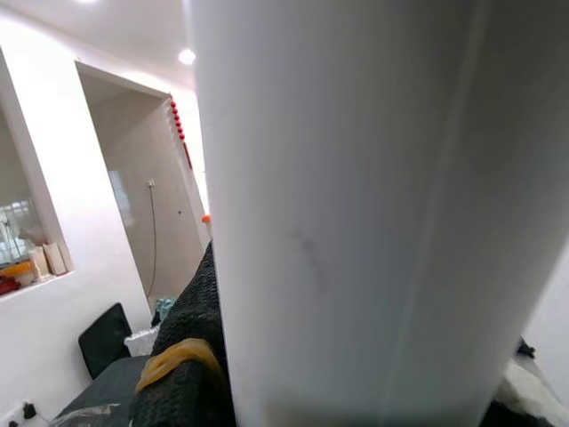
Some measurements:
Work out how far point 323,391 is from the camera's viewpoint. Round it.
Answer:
Roughly 6 cm from the viewpoint.
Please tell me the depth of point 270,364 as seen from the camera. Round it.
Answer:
It's about 6 cm away.
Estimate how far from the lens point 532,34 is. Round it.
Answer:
It's roughly 4 cm from the lens.
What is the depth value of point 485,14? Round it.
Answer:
About 4 cm.
